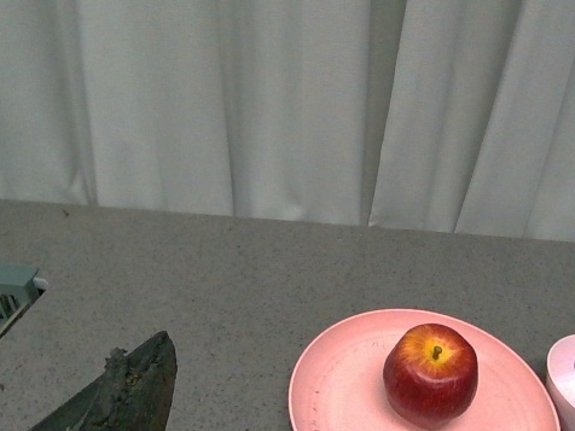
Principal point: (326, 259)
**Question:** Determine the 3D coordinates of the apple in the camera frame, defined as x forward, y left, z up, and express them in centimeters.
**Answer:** 38.4, -8.3, -8.6

